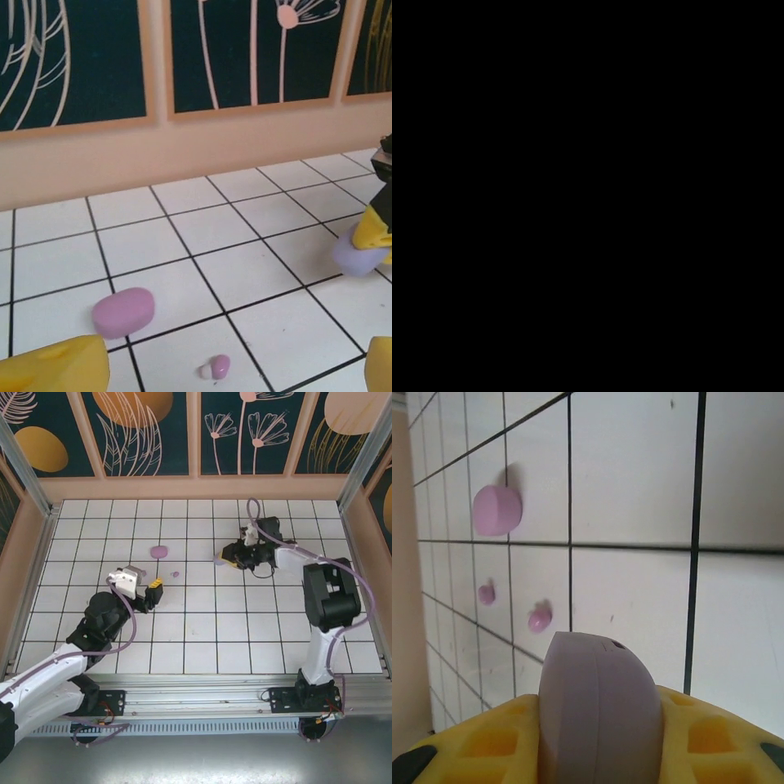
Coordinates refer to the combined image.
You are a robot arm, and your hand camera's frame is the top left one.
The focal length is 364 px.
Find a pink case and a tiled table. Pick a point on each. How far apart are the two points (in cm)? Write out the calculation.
Pink case: pixel (123, 312), depth ≈ 34.1 cm
Tiled table: pixel (241, 266), depth ≈ 44.0 cm
Gap across the image ≈ 11.8 cm
Depth gap = 44.0 - 34.1 = 9.9 cm
Distance = sqrt(gap across the image^2 + depth gap^2) = sqrt(11.8^2 + 9.9^2) = 15.4 cm
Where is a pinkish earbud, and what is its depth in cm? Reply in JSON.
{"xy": [218, 367], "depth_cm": 31.0}
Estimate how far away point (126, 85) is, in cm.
51.5
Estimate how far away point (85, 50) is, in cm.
47.1
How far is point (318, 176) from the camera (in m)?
0.654
